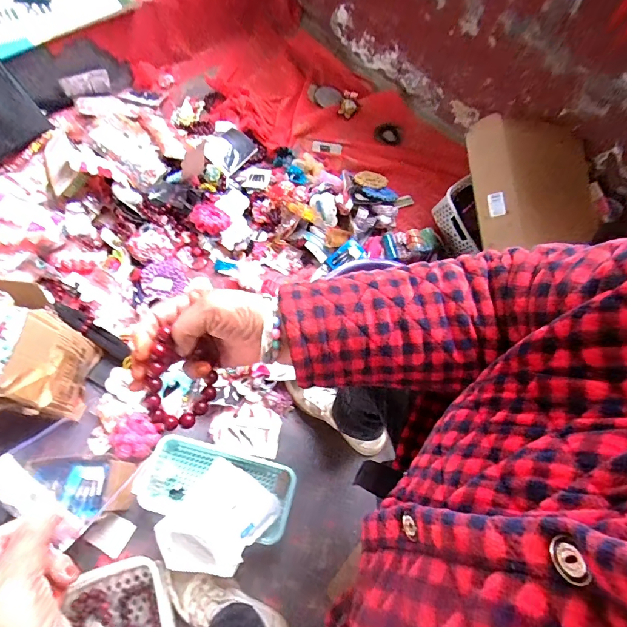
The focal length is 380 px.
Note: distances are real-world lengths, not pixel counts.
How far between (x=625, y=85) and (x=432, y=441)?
0.957m

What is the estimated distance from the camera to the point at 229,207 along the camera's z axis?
0.993 metres

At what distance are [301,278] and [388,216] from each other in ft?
0.904

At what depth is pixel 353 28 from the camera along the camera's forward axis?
1.390m

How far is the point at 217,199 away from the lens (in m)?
1.010

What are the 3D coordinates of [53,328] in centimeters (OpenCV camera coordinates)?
(-43.7, 2.6, 63.3)

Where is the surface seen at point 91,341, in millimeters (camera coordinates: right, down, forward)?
(-461, 59, 785)

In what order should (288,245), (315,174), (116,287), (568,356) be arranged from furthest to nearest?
(315,174), (288,245), (116,287), (568,356)

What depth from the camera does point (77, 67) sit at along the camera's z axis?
1.091 metres

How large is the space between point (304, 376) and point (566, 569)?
0.212 m

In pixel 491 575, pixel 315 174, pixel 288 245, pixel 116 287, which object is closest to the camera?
pixel 491 575

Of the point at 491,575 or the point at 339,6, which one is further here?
the point at 339,6

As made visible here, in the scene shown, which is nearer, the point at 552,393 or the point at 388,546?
the point at 552,393

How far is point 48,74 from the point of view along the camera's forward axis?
106.4cm

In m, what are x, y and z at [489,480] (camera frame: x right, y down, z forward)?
(0.099, 0.094, 0.213)

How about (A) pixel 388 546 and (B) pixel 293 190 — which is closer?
(A) pixel 388 546

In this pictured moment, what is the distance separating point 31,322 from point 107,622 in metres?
0.505

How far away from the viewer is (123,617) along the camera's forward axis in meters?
0.633

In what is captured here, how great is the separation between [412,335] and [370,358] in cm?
3.9

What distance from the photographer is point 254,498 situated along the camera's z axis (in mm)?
723

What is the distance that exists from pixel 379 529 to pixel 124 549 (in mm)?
636

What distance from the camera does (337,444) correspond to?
778 mm

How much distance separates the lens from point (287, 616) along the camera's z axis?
0.656 metres
